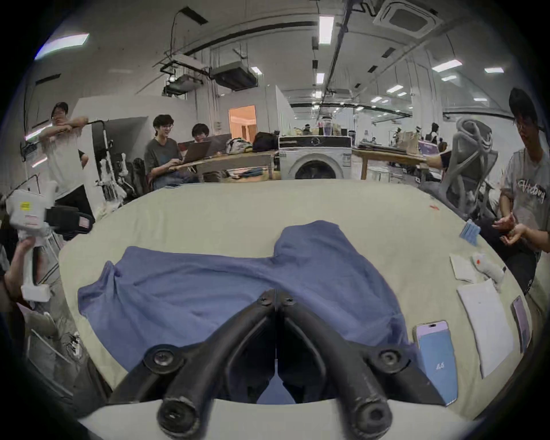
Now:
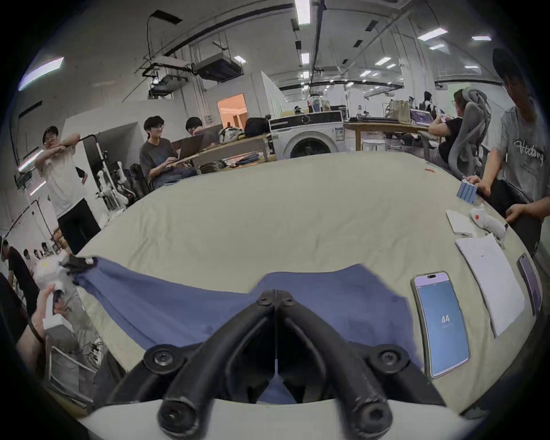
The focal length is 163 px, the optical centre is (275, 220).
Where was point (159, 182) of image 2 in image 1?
[160, 183]
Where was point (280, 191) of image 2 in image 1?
[285, 215]
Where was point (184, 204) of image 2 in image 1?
[183, 213]
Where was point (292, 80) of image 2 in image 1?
[303, 98]
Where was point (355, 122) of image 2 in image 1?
[364, 150]
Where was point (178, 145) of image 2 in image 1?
[184, 147]
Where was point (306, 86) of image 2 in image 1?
[316, 106]
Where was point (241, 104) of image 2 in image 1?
[252, 115]
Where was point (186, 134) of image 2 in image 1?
[192, 139]
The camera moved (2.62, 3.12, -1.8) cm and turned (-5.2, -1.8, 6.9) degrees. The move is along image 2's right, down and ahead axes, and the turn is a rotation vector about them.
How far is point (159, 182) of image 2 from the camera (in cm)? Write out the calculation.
Same point in image 1: (160, 183)
Lens distortion: too large to triangulate
Estimated depth ≈ 145.2 cm
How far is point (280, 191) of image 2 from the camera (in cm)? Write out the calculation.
Same point in image 1: (285, 215)
Lens distortion: small
Corrected for the turn = (285, 215) rotated by (5.2, 1.8, -6.9) degrees = (289, 199)
Shift in x = 289 - 280 = 9 px, too small to triangulate
Estimated depth ≈ 54.2 cm
